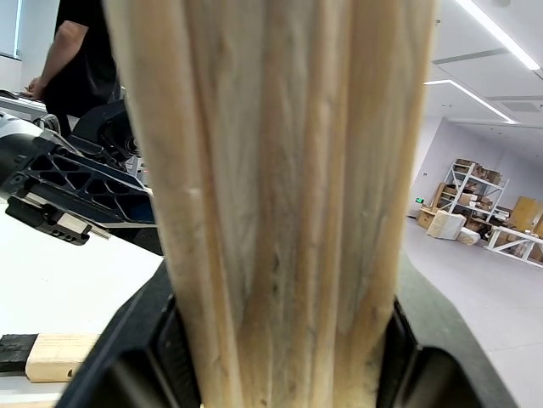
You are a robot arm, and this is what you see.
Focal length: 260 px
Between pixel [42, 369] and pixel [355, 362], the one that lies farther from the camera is pixel [42, 369].
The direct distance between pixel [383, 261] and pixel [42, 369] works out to 309 millimetres.
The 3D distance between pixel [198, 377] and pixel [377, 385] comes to 44 millimetres.
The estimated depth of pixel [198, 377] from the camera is 64 millimetres.
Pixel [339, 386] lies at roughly 65 millimetres from the camera.
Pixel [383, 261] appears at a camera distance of 55 millimetres.
